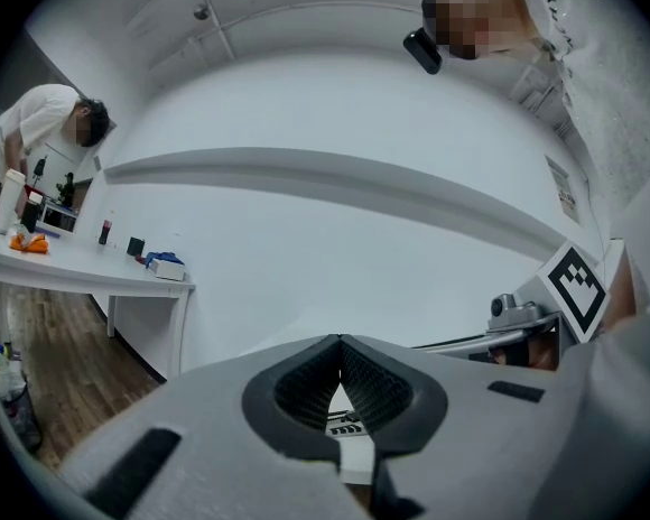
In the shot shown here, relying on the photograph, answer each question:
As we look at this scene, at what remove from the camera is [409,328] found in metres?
0.661

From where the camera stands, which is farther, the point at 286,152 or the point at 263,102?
the point at 263,102

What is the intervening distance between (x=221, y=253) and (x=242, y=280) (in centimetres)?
19.4

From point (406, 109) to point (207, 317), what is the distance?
1.544 metres

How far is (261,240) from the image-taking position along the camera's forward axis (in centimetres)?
79.2

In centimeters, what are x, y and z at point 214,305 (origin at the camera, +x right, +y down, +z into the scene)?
(-55.3, 22.9, 76.4)

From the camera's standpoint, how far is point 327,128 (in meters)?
0.687

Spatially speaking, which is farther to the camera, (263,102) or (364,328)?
(263,102)

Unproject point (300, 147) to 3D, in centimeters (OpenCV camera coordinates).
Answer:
(-11.6, -50.8, 67.5)

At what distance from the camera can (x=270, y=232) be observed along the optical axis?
0.794 meters

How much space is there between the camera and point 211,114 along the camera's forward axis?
2.739ft

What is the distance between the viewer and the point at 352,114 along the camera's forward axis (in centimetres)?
69.5

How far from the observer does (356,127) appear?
0.674m

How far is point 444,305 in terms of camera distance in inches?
25.92

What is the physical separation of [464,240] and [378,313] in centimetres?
57.9

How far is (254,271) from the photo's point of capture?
0.769 m

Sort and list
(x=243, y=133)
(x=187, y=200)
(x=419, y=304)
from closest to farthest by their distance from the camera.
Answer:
(x=419, y=304), (x=243, y=133), (x=187, y=200)

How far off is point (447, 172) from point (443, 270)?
17.99 inches

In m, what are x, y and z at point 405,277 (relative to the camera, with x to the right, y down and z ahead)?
(0.354, 0.080, 0.699)

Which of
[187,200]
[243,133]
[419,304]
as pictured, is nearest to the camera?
[419,304]

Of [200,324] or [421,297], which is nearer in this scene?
[421,297]

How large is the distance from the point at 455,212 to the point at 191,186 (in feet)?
5.274

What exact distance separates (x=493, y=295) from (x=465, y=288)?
0.200 metres
